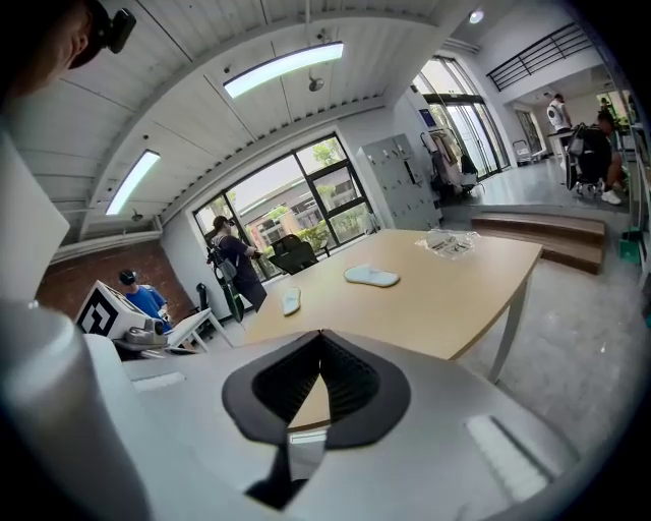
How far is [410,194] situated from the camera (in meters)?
2.192

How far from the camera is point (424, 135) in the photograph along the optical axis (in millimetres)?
2151

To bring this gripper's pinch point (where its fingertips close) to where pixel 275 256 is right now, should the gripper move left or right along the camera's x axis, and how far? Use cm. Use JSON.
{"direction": "left", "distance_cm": 50.9}

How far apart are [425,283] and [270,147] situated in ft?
9.833

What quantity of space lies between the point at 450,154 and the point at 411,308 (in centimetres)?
340.9

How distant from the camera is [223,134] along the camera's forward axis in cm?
161.5

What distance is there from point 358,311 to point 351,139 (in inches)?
118.84

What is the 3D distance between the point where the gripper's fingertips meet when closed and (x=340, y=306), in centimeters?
38.9

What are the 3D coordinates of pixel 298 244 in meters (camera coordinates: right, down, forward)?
(-0.252, -0.106, 1.518)

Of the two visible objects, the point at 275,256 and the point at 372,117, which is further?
the point at 372,117

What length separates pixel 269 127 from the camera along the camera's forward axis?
200.9 cm

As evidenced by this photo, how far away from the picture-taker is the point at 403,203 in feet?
7.269

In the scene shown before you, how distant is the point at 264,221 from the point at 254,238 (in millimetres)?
407

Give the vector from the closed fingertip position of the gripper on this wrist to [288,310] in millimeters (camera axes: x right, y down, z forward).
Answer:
(-133, 167, 472)

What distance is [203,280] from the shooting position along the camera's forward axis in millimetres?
2750

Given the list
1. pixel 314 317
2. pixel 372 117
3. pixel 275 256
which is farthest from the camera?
pixel 372 117

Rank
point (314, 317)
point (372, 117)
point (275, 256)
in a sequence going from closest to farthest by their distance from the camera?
point (314, 317) < point (275, 256) < point (372, 117)

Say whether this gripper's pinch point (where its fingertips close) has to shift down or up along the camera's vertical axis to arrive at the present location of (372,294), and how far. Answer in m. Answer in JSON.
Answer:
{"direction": "down", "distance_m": 0.068}

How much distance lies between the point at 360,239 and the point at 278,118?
8.180ft

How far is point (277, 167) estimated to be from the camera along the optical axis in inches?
105.75

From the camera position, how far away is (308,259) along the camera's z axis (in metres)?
1.661

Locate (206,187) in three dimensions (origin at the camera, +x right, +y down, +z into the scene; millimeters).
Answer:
(-2221, -1287, 2368)

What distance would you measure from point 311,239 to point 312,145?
6.180 feet

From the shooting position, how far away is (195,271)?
270.1cm

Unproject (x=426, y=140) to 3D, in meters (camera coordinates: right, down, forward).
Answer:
(1.932, -2.149, 2.158)

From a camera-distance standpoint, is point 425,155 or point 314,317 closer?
point 314,317
